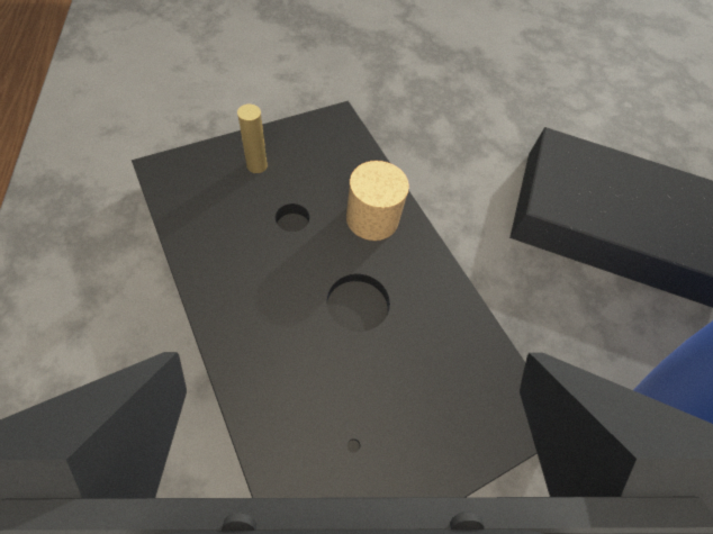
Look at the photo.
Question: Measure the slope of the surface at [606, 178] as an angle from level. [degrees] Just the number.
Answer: 0

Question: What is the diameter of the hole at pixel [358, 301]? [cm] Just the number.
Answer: 3

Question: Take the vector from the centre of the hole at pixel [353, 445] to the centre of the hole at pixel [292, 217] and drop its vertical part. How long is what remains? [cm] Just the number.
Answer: 11

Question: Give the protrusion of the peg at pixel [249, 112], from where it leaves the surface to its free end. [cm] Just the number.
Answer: 3

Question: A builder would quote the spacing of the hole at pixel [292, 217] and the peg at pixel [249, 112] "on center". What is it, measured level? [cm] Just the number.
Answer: 4

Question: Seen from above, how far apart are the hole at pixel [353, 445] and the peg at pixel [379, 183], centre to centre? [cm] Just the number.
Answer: 11

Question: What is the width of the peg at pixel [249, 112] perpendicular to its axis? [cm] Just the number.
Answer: 1

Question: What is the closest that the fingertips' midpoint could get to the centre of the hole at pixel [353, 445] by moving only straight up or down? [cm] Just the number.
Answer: 1

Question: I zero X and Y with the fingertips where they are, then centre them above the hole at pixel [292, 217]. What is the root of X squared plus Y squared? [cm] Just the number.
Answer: 10

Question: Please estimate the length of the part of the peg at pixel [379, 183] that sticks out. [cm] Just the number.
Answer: 3

